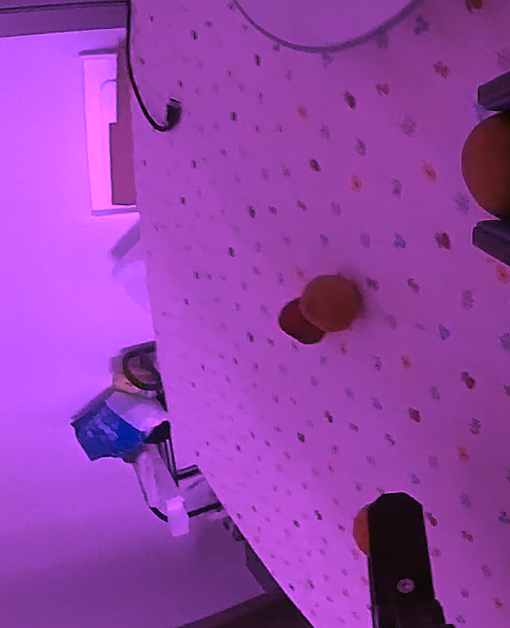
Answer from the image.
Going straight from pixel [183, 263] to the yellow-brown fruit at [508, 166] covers 40.6 cm.
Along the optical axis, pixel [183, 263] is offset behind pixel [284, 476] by 6.9 cm.
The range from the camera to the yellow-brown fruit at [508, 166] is 11.7 cm.
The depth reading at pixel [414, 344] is 26.7 cm.
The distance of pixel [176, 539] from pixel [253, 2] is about 257.4 cm.
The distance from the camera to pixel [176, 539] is 255.3 cm.
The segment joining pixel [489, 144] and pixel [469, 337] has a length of 12.7 cm.
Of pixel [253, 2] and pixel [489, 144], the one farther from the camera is pixel [253, 2].
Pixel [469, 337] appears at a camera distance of 23.3 cm.
